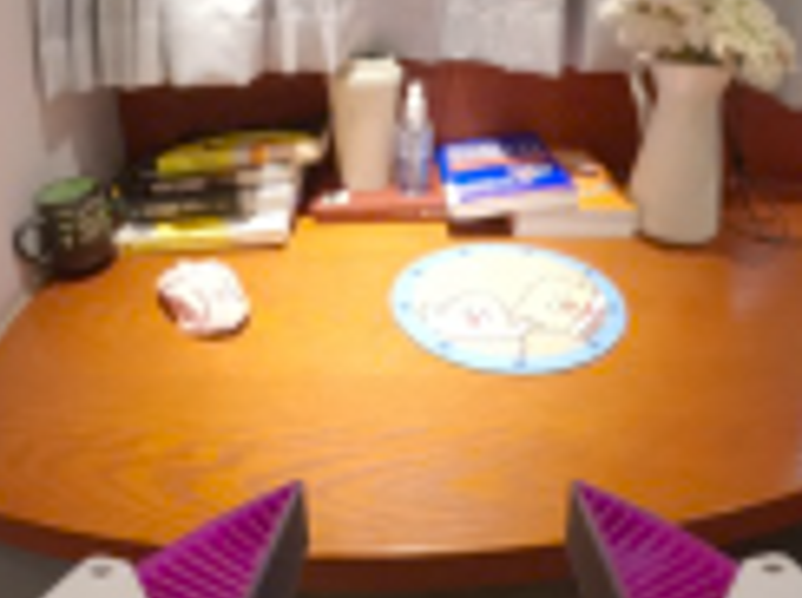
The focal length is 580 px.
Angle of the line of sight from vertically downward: 57 degrees
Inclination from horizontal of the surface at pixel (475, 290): 1 degree
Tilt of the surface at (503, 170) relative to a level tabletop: 6 degrees
